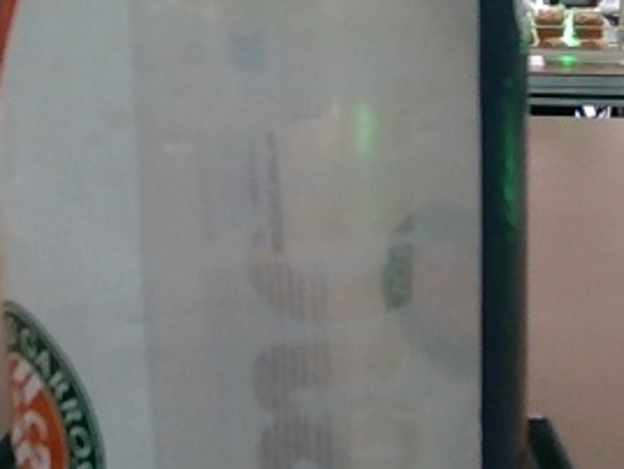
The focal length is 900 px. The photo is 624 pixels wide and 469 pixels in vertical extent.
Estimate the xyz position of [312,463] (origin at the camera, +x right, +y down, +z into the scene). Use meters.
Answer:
(0.000, 0.025, 0.104)

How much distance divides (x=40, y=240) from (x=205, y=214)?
0.84 inches

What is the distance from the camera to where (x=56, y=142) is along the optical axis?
3.91 inches

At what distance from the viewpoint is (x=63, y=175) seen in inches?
3.93

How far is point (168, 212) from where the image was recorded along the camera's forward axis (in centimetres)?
9.7

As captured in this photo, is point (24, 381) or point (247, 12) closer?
point (247, 12)

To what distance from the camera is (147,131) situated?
95mm

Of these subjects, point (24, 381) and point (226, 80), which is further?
point (24, 381)

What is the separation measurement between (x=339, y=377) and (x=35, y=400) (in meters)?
0.038

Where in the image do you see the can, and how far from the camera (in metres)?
(267, 152), 0.095 metres

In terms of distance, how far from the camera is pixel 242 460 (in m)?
0.104

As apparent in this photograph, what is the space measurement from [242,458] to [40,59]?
4.9 cm

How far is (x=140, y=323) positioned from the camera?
0.331 ft

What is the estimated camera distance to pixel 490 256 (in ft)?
0.354

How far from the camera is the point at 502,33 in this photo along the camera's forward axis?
0.336 feet

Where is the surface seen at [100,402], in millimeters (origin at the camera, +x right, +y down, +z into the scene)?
(-24, 19, 105)
